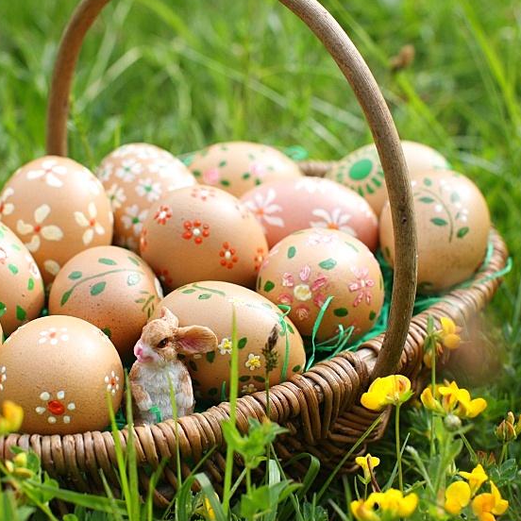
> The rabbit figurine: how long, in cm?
3.8
